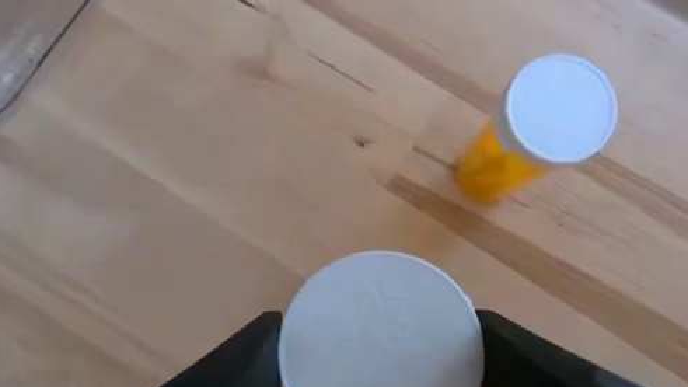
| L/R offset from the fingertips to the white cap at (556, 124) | right by 0.041 m |
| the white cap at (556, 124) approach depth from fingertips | 0.014 m |
